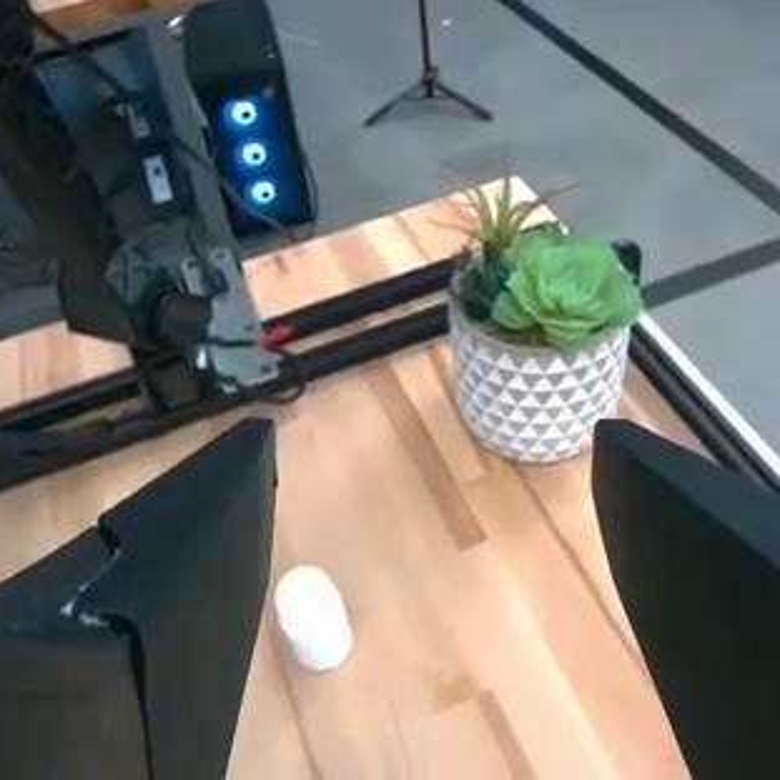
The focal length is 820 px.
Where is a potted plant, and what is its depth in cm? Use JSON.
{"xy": [542, 287], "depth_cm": 55.0}
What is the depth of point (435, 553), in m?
0.590
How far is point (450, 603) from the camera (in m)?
0.562
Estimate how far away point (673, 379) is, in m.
0.666
